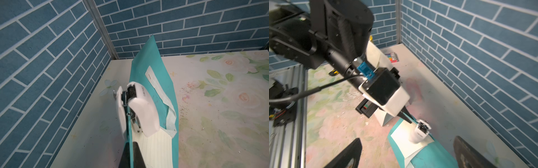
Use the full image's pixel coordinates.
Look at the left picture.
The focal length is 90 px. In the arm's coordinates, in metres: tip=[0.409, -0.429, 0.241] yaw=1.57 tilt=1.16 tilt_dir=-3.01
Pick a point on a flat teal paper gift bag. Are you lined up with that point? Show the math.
Flat teal paper gift bag: at (145, 62)
Spot straight below the gripper: (131, 143)
Offset right in the image: about 0.025 m
Offset up in the image: about 0.131 m
Image right, in the arm's axes = (cos(yaw), sin(yaw)) = (cos(1.57), sin(1.57)) = (0.001, 1.000)
Image up, in the arm's axes = (-sin(yaw), cos(yaw)) = (-1.000, 0.001)
Move = offset right * image right + offset up * image up = 0.025 * (0.001, 1.000) + 0.131 * (-1.000, 0.001) = (-0.131, 0.025) m
Goal = tip + move = (0.409, -0.429) + (-0.131, 0.025) = (0.278, -0.404) m
Distance to move = sqrt((-0.131)^2 + 0.025^2) = 0.133 m
Lined up (within 0.02 m)? 0.133 >= 0.02, so no
